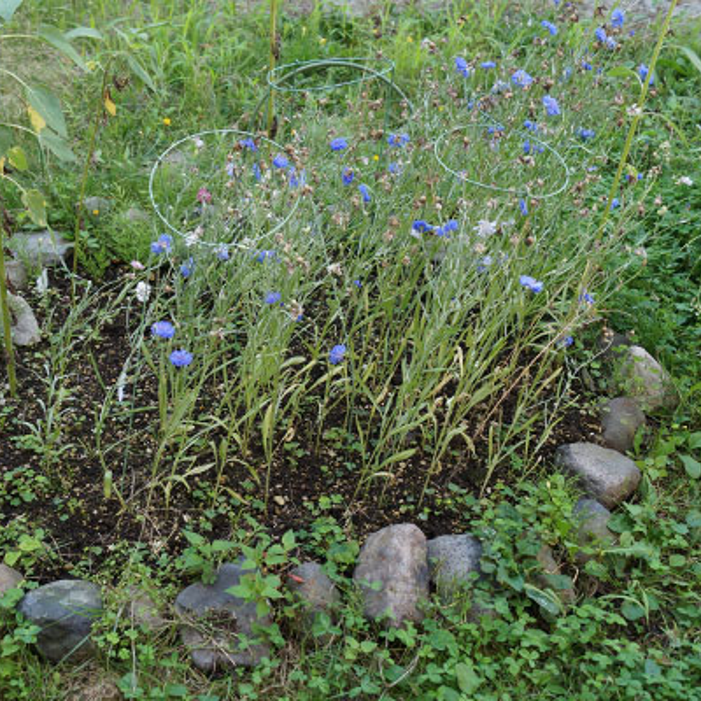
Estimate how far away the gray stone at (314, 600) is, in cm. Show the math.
Opposite edges: (308, 561), (324, 640)
Real size ≈ 21.7 cm
Size in pixels = sqrt((324 - 308)^2 + (640 - 561)^2) = 81 px
Focal length ≈ 900 px
Depth = focal length * real size / size in pixels = 900 * 21.7 / 81 = 241.1 cm
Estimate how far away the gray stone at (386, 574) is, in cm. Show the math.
Opposite edges: (393, 524), (394, 625)
Real size ≈ 27.7 cm
Size in pixels = sqrt((394 - 393)^2 + (625 - 524)^2) = 101 px
Depth = focal length * real size / size in pixels = 900 * 27.7 / 101 = 246.8 cm
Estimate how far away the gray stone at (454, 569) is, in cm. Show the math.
Opposite edges: (448, 534), (448, 596)
Real size ≈ 17.3 cm
Size in pixels = 596 - 534 = 62 px
Depth = focal length * real size / size in pixels = 900 * 17.3 / 62 = 251.1 cm
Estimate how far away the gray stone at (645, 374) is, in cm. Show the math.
Opposite edges: (615, 351), (670, 406)
Real size ≈ 27.5 cm
Size in pixels = sqrt((670 - 615)^2 + (406 - 351)^2) = 78 px
Depth = focal length * real size / size in pixels = 900 * 27.5 / 78 = 317.3 cm
